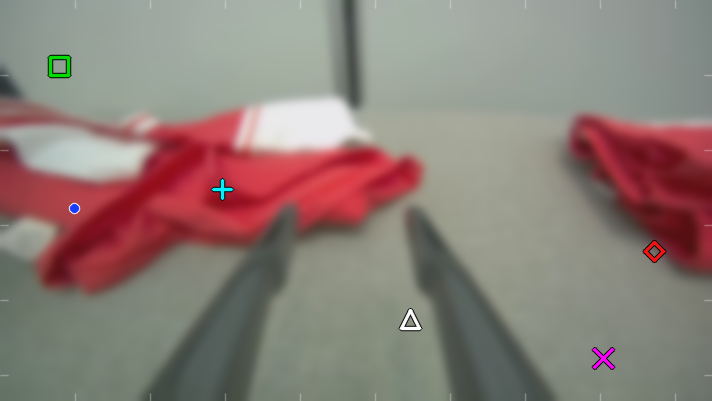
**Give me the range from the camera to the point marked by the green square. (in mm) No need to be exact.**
691

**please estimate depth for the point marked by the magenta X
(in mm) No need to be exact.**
116

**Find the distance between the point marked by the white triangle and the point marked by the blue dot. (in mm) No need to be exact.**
214

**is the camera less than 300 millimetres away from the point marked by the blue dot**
yes

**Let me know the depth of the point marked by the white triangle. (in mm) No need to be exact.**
134

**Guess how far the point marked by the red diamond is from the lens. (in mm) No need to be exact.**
156

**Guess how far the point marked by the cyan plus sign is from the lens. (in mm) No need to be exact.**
169

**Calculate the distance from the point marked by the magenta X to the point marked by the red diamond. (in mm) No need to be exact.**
90

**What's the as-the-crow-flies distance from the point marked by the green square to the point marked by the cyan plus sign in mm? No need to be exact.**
957

